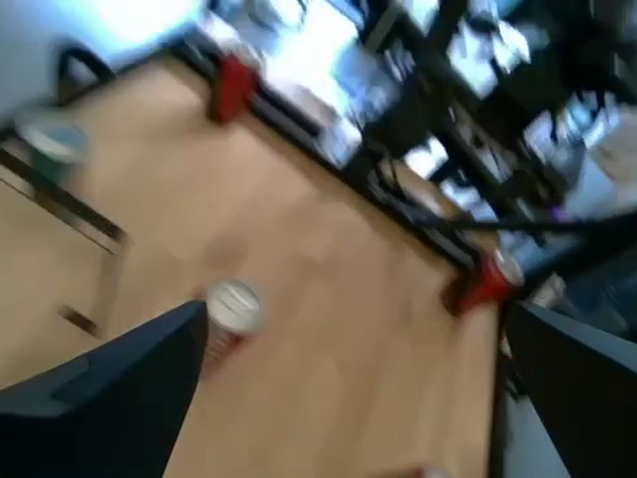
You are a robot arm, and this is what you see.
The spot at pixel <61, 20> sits 62.7 cm from the camera.
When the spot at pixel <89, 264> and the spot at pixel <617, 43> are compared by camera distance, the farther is the spot at pixel <89, 264>.
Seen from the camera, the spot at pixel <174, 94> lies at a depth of 66.0 cm.
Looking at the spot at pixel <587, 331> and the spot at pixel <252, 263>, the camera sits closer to the spot at pixel <587, 331>.
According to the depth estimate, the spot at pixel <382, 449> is 51.2 cm from the camera.
